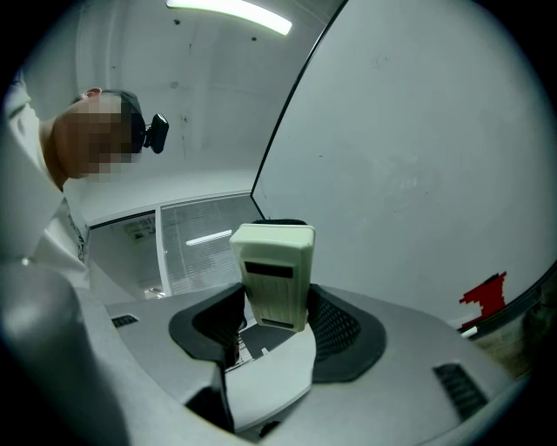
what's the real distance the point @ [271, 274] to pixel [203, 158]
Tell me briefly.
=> Approximately 7.7 feet.
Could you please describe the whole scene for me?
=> A gripper with black fingers holds a small, pale, box-shaped object in an indoor room. A person with a blurred-out face, wearing something dark on their head, is at the left, and a large white panel fills much of the right side. Behind them are a pale wall and what looks like a window with blinds.
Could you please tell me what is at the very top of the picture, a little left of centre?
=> A lit ceiling light
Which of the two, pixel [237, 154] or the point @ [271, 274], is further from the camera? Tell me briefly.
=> pixel [237, 154]
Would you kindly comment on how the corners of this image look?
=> The corners are dark, as the wide-angle lens leaves a shadowed, rounded edge around the view.
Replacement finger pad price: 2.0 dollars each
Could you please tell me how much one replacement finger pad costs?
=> One replacement finger pad costs 2.0 dollars.
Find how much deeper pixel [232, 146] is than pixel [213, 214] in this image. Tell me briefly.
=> Around 3.0 feet, I think.
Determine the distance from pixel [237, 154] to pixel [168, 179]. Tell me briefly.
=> 4.1 feet or so.
